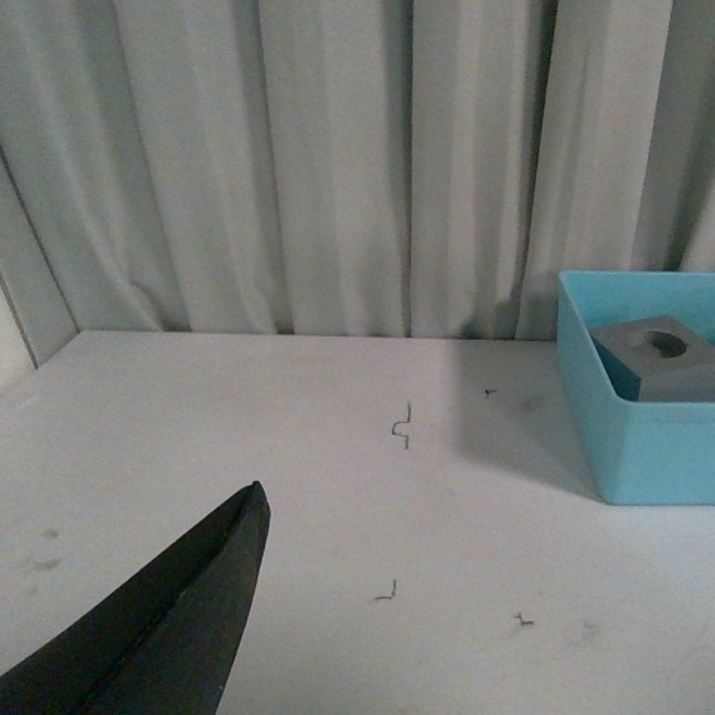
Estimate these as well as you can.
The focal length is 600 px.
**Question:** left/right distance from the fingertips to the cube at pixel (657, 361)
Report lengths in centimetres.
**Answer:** right 16.9 cm

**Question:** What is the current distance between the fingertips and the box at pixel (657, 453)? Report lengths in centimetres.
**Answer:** 36.4 cm

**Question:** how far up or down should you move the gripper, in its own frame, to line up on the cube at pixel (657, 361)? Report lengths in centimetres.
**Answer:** down 17.2 cm

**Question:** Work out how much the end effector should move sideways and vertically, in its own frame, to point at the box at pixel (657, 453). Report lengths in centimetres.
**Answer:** right 14.8 cm / down 20.2 cm

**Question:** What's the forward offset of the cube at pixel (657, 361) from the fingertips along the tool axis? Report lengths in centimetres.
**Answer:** 35.0 cm

